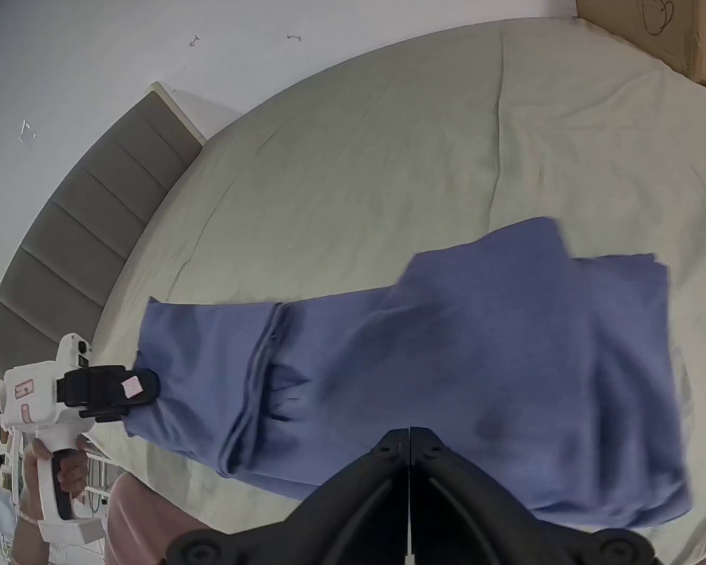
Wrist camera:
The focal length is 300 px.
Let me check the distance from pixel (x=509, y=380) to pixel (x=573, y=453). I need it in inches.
Roughly 2.1 in.
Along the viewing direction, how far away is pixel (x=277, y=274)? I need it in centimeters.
Maybe 31.1 cm.
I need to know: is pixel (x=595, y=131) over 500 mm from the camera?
No
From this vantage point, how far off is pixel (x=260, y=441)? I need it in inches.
It's 7.7 in away.
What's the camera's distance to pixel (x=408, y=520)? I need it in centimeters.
7.5 cm or so.
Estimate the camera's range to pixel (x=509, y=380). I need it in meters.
I'd estimate 0.140 m.
